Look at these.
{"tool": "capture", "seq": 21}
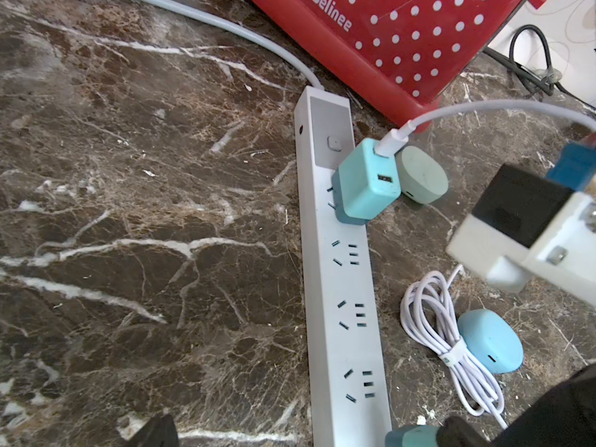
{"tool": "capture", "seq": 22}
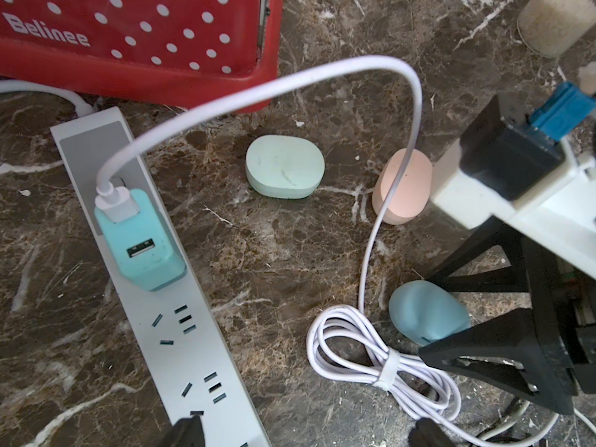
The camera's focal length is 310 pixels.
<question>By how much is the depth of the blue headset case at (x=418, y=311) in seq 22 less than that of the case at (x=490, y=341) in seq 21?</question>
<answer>0.042 metres</answer>
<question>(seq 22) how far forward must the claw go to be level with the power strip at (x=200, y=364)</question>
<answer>around 0.078 metres</answer>
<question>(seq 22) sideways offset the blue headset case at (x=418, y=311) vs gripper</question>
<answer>0.082 metres right</answer>
